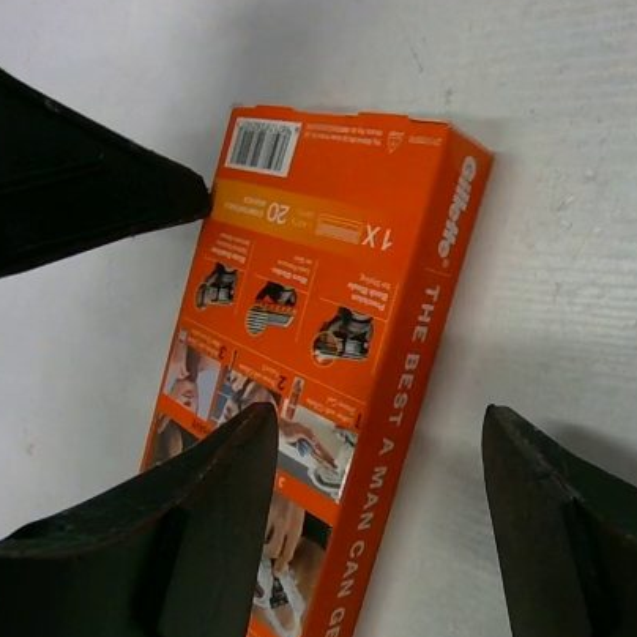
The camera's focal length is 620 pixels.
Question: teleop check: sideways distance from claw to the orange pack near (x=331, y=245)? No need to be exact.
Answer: left: 1cm

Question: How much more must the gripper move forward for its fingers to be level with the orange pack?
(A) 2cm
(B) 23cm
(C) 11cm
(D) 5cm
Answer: D

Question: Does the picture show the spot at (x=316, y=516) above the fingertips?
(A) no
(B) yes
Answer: A

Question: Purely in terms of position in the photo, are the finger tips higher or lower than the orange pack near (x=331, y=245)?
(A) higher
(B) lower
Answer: B

